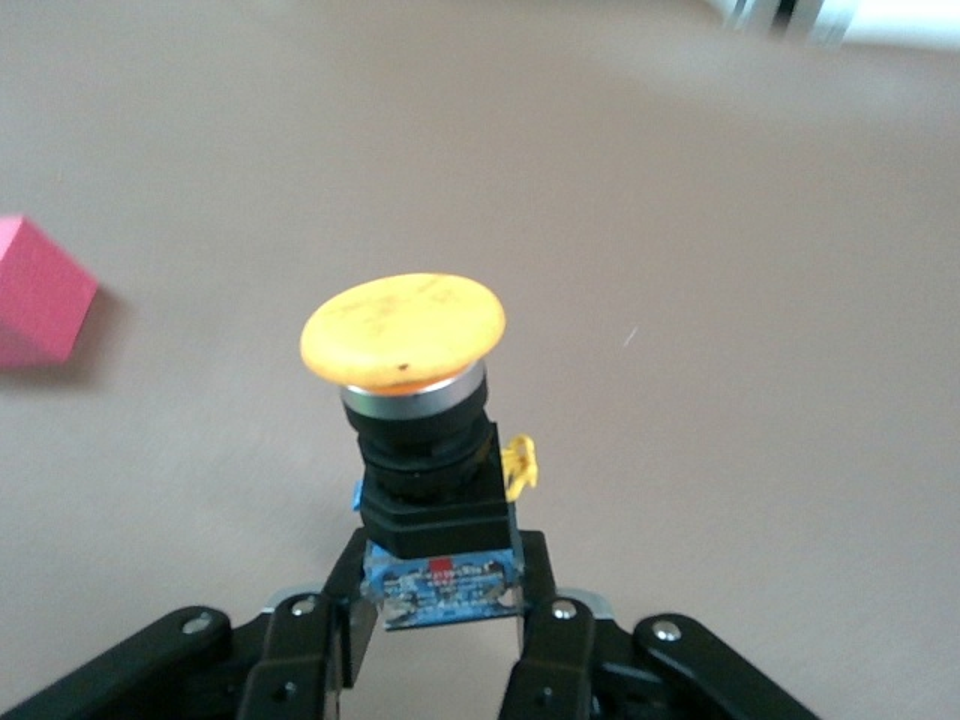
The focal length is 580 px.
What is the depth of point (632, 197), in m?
0.333
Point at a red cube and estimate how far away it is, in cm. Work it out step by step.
Position in the image: (38, 293)
Endpoints: (49, 237), (49, 365)
Size in the image = 365 - 237 = 128 px
Real size ≈ 7.1 cm
Distance = focal length · real size / size in the image = 580 · 7.1 / 128 = 32.2 cm
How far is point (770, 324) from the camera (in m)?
0.282
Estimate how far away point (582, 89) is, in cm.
38.4
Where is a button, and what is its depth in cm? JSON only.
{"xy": [428, 450], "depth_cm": 11.0}
